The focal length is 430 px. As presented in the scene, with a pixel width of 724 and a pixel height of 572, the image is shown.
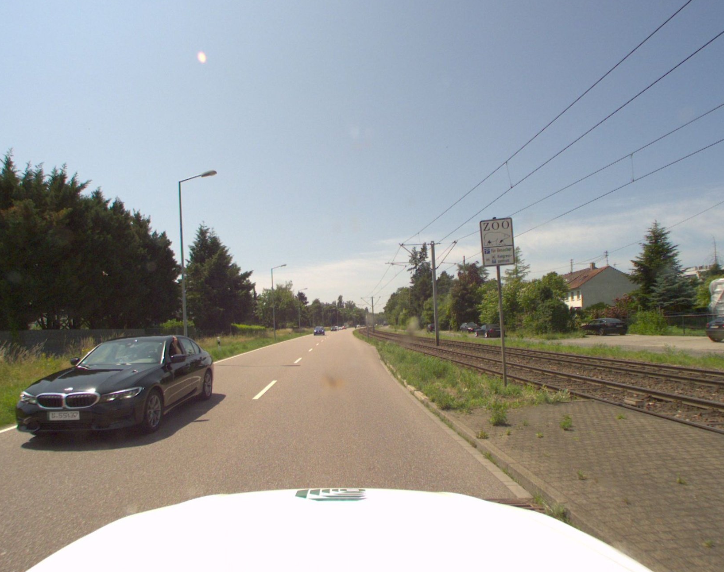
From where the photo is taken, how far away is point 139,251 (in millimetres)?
32584

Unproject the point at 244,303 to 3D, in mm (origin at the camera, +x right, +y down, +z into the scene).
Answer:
(-16393, 2461, 58005)

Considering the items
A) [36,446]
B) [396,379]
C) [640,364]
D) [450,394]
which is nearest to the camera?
[36,446]

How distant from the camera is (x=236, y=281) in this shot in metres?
58.4

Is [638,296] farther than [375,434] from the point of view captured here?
Yes

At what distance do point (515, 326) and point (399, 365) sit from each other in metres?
32.6

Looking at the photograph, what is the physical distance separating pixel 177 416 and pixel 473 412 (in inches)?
194

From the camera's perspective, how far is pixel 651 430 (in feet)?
17.7

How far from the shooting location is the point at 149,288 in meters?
31.0

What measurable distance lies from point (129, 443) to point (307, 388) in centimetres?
525

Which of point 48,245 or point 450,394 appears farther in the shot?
point 48,245

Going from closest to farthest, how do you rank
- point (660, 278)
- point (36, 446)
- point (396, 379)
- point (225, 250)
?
point (36, 446) → point (396, 379) → point (660, 278) → point (225, 250)

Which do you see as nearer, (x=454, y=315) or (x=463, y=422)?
(x=463, y=422)

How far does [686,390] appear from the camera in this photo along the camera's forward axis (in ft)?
31.2

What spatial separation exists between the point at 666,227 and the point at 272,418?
4371 centimetres

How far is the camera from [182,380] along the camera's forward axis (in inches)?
290

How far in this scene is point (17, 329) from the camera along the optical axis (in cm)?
2091

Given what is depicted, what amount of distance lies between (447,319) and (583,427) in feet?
234

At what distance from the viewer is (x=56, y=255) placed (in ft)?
69.3

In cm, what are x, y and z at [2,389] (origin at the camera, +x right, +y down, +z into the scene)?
(-929, 262, 1010)

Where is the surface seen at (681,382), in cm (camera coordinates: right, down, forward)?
(764, 235, 1094)

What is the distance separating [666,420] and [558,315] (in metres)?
32.8

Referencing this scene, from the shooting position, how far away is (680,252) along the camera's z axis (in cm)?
3884
